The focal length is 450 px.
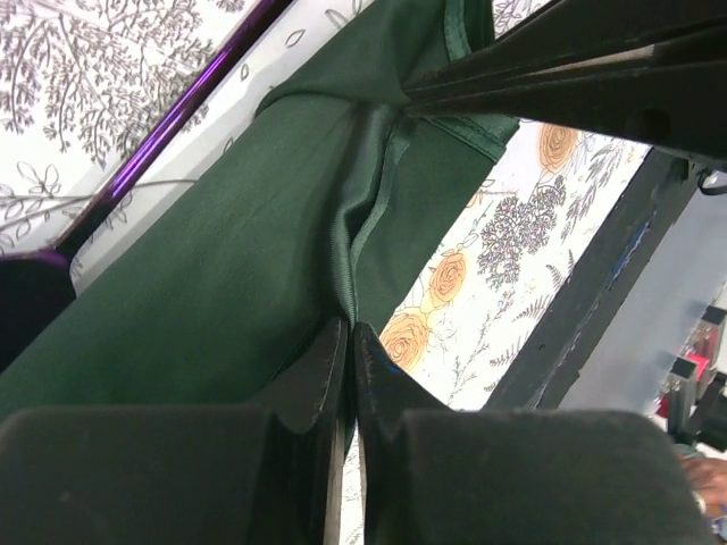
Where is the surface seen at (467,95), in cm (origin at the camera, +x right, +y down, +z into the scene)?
(3.3, -5.3, 13.0)

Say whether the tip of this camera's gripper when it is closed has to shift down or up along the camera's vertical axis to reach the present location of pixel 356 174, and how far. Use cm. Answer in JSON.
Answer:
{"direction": "up", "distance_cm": 5.2}

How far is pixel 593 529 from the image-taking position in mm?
29

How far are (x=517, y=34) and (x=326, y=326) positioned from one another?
9.5cm

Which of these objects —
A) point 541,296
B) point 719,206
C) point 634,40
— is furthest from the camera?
point 719,206

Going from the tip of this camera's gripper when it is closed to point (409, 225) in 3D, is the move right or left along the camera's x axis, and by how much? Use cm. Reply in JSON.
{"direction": "right", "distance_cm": 2.3}

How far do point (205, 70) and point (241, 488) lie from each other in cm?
11.5

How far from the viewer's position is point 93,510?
29 mm

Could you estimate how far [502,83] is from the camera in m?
0.121

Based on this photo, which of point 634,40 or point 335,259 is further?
point 335,259

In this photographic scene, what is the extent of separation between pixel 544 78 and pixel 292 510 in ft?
0.370

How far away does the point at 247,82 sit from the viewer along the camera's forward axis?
126mm

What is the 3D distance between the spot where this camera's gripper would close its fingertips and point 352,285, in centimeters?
1.5

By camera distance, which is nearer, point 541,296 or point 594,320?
point 541,296

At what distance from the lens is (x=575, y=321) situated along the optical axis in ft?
1.158

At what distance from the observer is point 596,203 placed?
30.4 cm

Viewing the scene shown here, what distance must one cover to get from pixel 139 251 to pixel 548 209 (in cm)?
22.7

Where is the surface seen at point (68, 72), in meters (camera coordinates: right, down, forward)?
(-0.065, -0.046, 0.099)

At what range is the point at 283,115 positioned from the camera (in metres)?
0.131

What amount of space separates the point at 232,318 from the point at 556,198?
0.210m

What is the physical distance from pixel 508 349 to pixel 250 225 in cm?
21.4

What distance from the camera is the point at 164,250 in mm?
120

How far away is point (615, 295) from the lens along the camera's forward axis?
1.293 feet

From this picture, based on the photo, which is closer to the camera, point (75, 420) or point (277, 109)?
point (75, 420)

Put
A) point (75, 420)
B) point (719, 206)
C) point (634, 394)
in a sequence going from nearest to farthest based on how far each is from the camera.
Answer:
point (75, 420)
point (719, 206)
point (634, 394)

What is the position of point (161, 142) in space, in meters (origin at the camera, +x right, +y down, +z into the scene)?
(-0.051, -0.035, 0.117)

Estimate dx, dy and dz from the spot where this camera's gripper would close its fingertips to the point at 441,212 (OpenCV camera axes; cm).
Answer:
(3.7, -4.4, 3.2)
